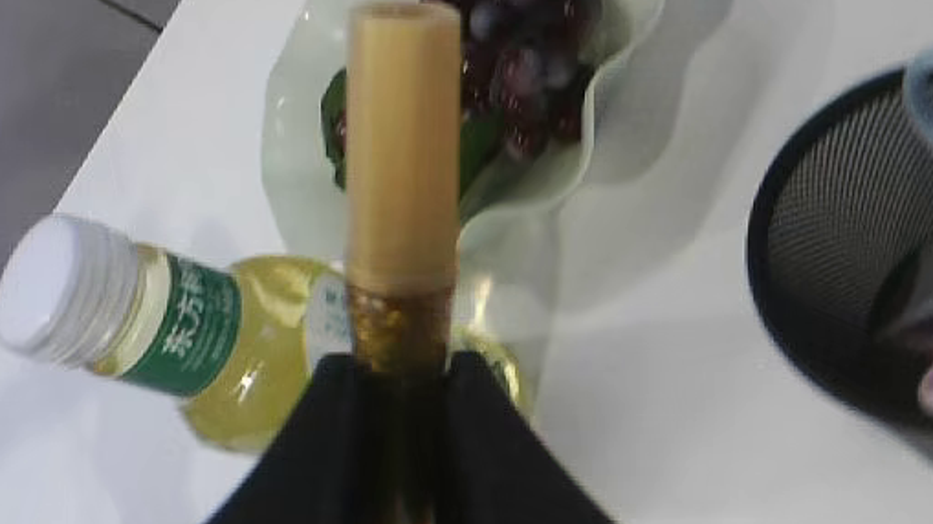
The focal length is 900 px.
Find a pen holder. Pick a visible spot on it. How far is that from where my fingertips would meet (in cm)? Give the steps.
Where the fingertips would meet: pixel (396, 379), depth ~ 12.1 cm
Pen holder: pixel (855, 193), depth ~ 22.9 cm
Ahead = object depth - fingertip depth = 22.9 - 12.1 = 10.8 cm
Right of the fingertips ~ 11.5 cm
Down from the fingertips ~ -2.5 cm
Total distance = sqrt(ahead**2 + right**2 + down**2) = sqrt(10.8**2 + 11.5**2 + (-2.5)**2) = 16.0 cm
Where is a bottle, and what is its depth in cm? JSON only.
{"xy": [231, 343], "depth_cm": 27.7}
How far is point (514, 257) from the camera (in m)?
0.406
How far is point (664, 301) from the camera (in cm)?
34.9
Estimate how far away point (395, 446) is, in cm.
10.7
